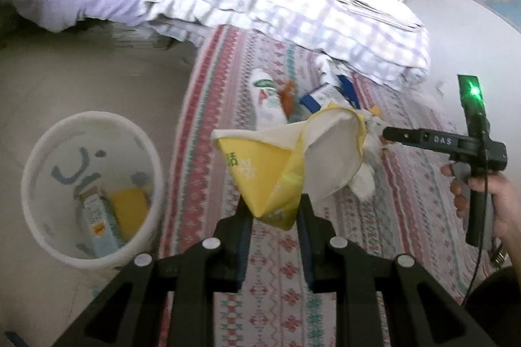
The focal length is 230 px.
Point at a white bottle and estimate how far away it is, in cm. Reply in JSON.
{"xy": [269, 114], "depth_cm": 25.8}
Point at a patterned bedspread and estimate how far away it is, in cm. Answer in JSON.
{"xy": [274, 333], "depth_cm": 14.7}
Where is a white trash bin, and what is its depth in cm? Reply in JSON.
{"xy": [102, 149], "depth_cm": 25.6}
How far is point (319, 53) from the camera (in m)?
0.42
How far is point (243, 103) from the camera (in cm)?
30.1
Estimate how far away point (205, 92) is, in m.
0.29
